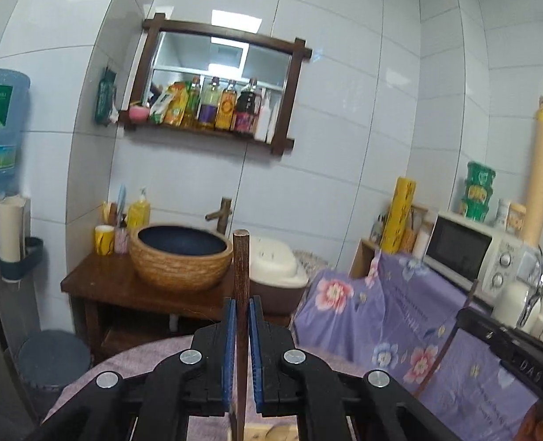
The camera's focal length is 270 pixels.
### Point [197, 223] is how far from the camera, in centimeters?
About 119 cm.

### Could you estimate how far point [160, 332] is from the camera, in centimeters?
About 98 cm.

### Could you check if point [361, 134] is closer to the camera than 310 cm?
Yes.

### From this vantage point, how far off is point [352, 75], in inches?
About 47 in.

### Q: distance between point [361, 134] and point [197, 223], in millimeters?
About 910 mm.

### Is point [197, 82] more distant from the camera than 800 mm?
Yes.

